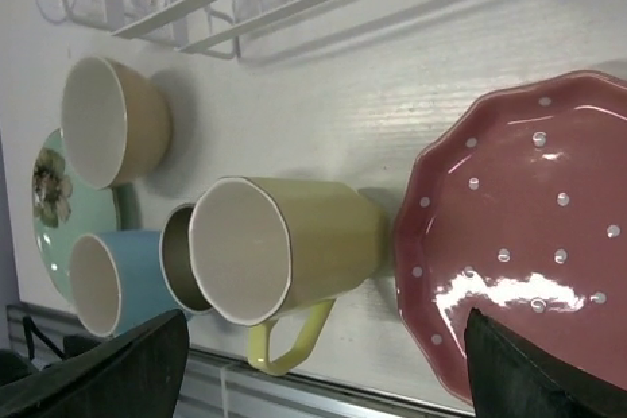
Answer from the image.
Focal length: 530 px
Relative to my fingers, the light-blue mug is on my left.
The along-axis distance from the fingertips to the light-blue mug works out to 0.149 meters.
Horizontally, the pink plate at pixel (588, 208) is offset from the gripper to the right.
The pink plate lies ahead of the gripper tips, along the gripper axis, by 0.114 meters.
